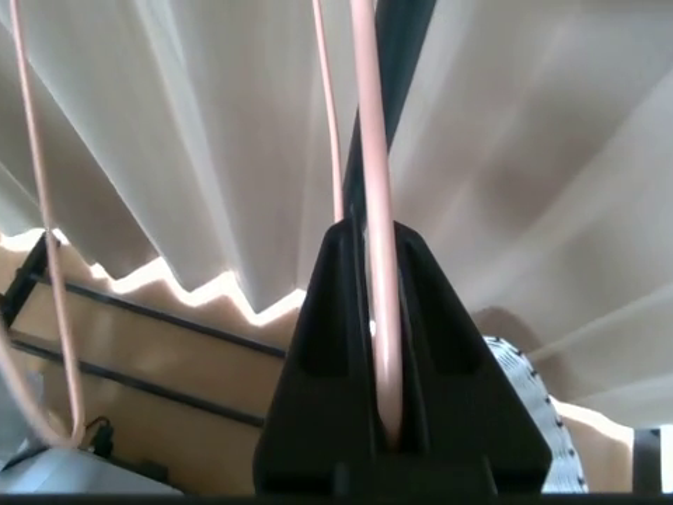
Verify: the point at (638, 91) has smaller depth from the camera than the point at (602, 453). yes
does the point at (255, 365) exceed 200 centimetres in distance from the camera no
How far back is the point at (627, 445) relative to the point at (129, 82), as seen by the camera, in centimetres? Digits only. 55.1
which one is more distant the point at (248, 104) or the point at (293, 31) point at (248, 104)
